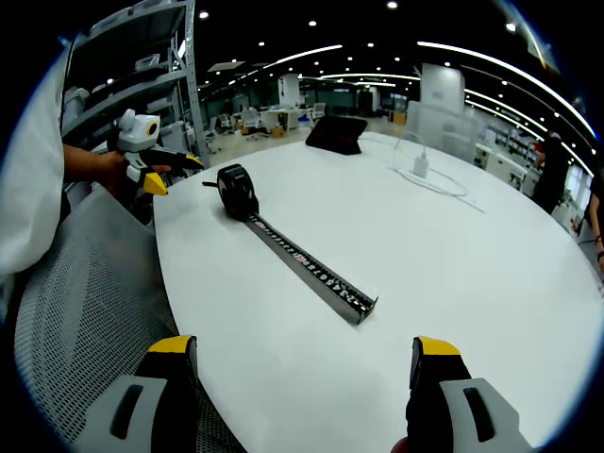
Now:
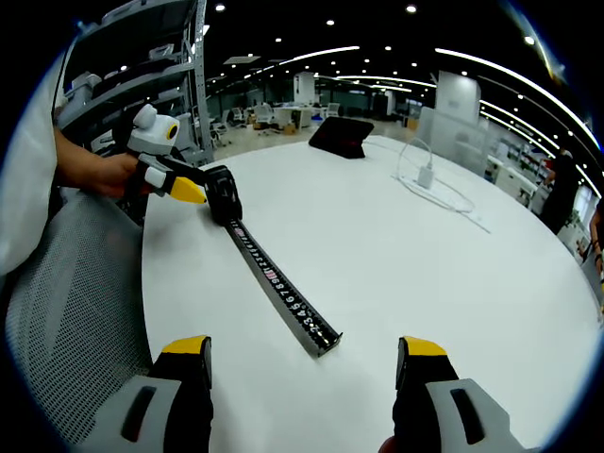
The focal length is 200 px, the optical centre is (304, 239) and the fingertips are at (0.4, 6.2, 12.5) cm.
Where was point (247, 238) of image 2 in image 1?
[269, 229]
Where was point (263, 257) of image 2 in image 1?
[289, 244]
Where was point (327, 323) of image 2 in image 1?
[360, 292]
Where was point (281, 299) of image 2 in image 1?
[315, 278]
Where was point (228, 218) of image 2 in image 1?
[246, 213]
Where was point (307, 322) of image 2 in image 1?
[342, 294]
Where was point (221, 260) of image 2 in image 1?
[246, 252]
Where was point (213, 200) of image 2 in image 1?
[230, 197]
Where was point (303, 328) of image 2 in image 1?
[340, 300]
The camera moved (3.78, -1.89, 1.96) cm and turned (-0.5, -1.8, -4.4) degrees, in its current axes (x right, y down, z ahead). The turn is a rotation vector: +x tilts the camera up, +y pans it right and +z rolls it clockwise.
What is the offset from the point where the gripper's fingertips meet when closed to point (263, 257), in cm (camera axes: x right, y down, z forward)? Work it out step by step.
Match in image 1: (289, 244)
Lens distortion: small
With the camera's turn undone = (289, 244) rotated by (0.5, 1.8, 4.4) degrees = (295, 241)
Parallax in x = 295 - 263 = 32 px
Pixels from centre = 295 - 304 = -9 px
Depth = (focal length * move right - pixels from centre * move ahead) / parallax = (200 * 3.78 - (-9) * 1.96) / 32 = (756 - (-17.64)) / 32 = 773.64 / 32 = 24.2 cm
Right of the camera = (x - centre x) * depth / focal length = (263 - 304) * 24.2 / 200 = -5.0 cm
Down from the camera = (y - centre y) * depth / focal length = (257 - 239) * 24.2 / 200 = 2.2 cm
Offset = (right, down, depth) - fingertips = (-5.0, 2.2, 24.2) - (0.4, 6.2, 12.5) = (-5.4, -4.0, 11.7) cm
Between the fingers? no
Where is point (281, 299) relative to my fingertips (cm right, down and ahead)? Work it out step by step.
Match in image 1: (315, 278)
Lens distortion: small
With the camera's turn undone = (315, 278) rotated by (0.5, 1.8, 4.4) degrees = (318, 277)
Parallax in x = 318 - 281 = 37 px
Pixels from centre = 318 - 304 = 14 px
Depth = (focal length * move right - pixels from centre * move ahead) / parallax = (200 * 3.78 - 14 * 1.96) / 37 = (756 - 27.44) / 37 = 728.56 / 37 = 19.7 cm
Right of the camera ≈ -2.4 cm
Down from the camera ≈ 6.2 cm
Offset = (right, down, depth) - fingertips = (-2.4, 6.2, 19.7) - (0.4, 6.2, 12.5) = (-2.8, 0.0, 7.2) cm
Between the fingers? no
